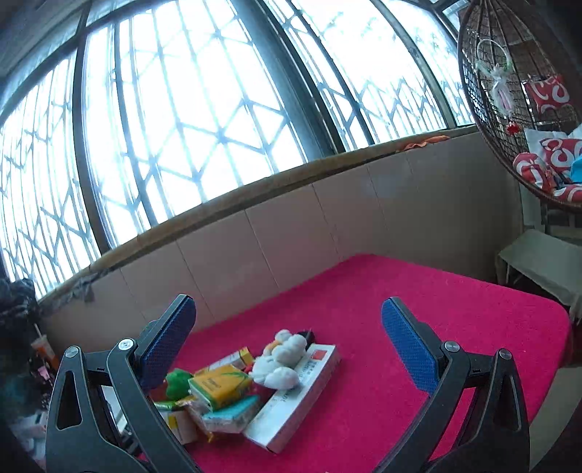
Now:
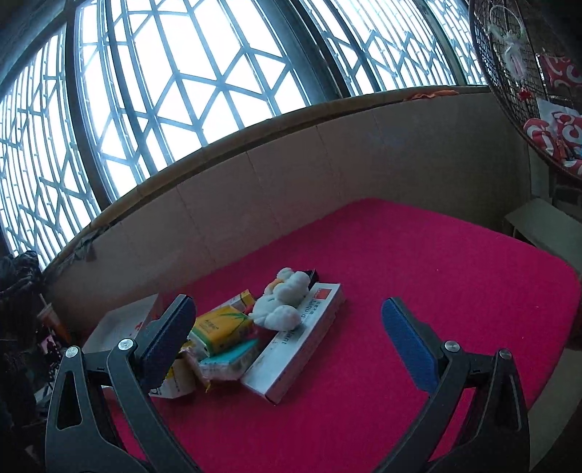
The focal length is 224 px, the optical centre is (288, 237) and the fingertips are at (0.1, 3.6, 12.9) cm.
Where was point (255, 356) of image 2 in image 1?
[256, 411]
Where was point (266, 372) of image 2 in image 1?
[267, 426]
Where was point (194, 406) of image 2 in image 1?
[197, 453]
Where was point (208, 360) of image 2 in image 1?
[211, 414]
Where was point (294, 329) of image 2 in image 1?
[292, 388]
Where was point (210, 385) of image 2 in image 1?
[213, 436]
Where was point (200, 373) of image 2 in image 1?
[203, 426]
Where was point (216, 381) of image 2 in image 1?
[219, 434]
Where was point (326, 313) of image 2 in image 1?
[323, 372]
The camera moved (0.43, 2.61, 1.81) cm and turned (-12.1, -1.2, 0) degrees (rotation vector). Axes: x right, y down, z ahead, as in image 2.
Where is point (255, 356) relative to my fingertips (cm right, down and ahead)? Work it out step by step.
In image 1: (256, 411)
Lens distortion: too large to triangulate
Estimated depth ≈ 23.8 cm
Right of the camera ≈ -3.9 cm
Down from the camera ≈ 14.2 cm
Offset = (right, down, depth) − fingertips = (-3.9, 14.2, 23.8) − (0.1, 3.6, 12.9) = (-4.0, 10.6, 10.9) cm
Between the fingers? no
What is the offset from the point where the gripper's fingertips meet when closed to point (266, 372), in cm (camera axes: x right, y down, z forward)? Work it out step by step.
In image 1: (267, 426)
Lens distortion: too large to triangulate
Estimated depth ≈ 20.6 cm
Right of the camera ≈ -2.3 cm
Down from the camera ≈ 14.3 cm
Offset = (right, down, depth) − fingertips = (-2.3, 14.3, 20.6) − (0.1, 3.6, 12.9) = (-2.4, 10.7, 7.7) cm
Between the fingers? no
